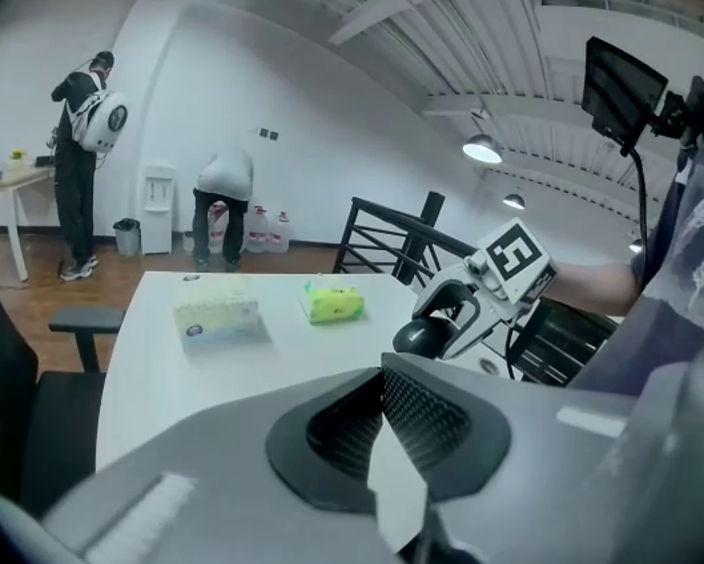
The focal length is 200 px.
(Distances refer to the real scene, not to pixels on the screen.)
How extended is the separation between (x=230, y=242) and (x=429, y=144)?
11.082 feet

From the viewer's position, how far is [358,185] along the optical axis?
2.676 metres

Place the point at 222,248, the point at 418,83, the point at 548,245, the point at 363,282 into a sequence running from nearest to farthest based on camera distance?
the point at 363,282, the point at 222,248, the point at 418,83, the point at 548,245

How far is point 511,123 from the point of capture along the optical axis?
1.957m

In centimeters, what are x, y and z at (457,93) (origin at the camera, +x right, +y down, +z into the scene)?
(149.9, -275.7, 196.8)

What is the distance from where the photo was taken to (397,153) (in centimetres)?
268.8

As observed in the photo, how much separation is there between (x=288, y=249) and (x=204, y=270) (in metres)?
1.118

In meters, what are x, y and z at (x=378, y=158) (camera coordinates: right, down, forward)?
(0.368, -1.808, 2.608)

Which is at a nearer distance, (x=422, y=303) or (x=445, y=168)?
(x=422, y=303)

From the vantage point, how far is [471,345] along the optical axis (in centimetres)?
22.1

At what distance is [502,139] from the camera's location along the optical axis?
2.511 metres

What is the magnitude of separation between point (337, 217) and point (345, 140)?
106.7 centimetres

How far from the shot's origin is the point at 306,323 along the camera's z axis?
1.398 ft

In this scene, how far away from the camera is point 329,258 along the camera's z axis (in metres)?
2.744

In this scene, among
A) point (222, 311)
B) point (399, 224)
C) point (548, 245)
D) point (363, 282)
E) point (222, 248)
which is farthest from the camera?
point (548, 245)

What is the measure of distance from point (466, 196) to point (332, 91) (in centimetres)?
359.7

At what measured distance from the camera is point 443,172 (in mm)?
3294

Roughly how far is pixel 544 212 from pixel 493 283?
4989mm

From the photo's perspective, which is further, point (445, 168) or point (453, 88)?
point (445, 168)

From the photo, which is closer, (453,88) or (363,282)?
(363,282)

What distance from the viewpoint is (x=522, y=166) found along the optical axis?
105.72 inches

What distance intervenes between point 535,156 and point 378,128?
3.096m

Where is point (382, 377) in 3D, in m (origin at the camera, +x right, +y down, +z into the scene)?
(0.016, 0.052, 0.103)
